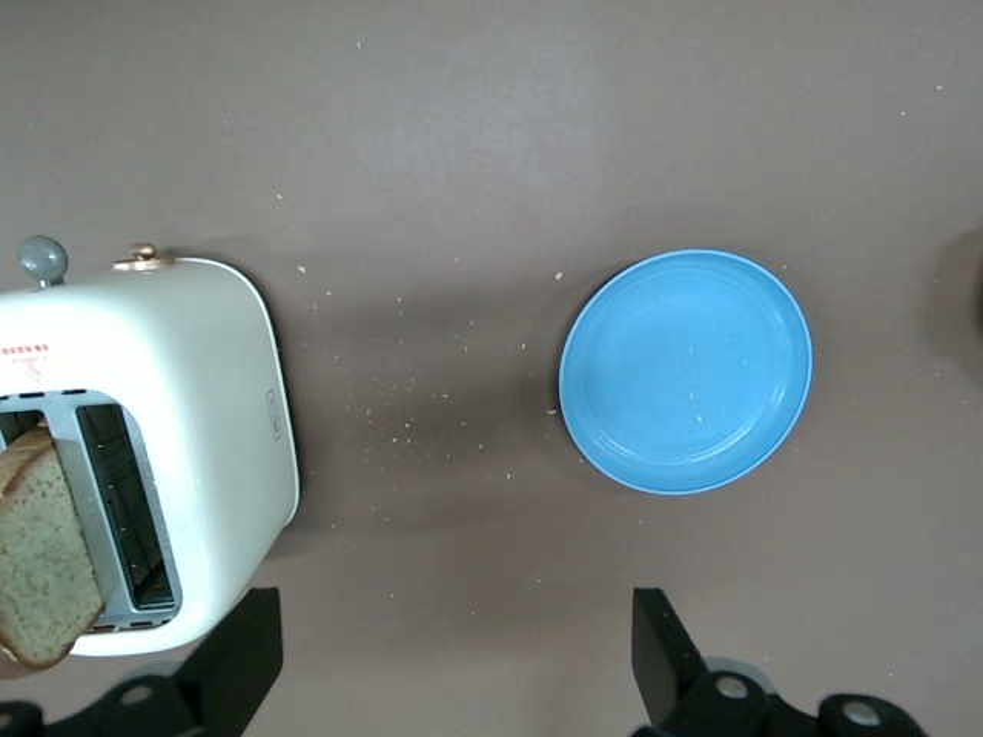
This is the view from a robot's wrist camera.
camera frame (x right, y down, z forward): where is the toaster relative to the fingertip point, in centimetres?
(-17.6, -7.0, 14.9)

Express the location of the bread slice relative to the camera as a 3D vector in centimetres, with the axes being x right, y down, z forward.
(-23.2, 11.3, 30.7)

